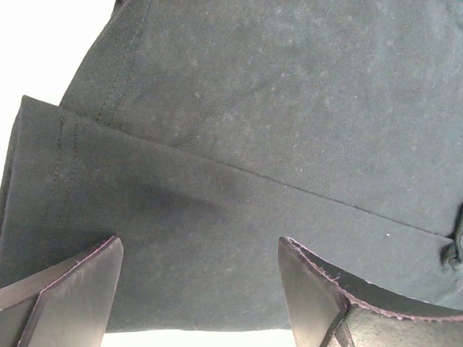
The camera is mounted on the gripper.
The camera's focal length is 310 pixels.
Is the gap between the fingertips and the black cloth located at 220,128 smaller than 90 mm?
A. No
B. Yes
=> B
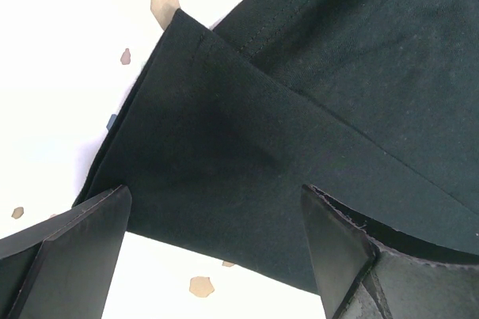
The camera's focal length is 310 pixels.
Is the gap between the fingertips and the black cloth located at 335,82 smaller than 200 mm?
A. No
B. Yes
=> B
